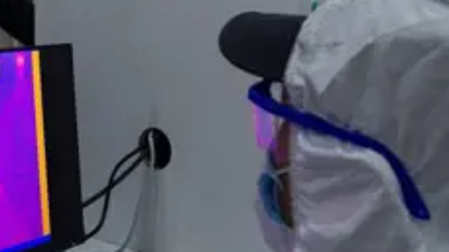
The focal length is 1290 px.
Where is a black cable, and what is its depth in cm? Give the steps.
Location: (113, 186)
Opposite edges: (83, 239), (138, 148)
Size in the image = sqrt((138 - 83)^2 + (239 - 148)^2) = 106 px
True size: about 16.8 cm
Distance = focal length * true size / size in the image = 1290 * 16.8 / 106 = 204.5 cm
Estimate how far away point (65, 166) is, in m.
1.793
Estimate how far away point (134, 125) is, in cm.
201.7
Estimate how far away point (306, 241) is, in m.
1.286
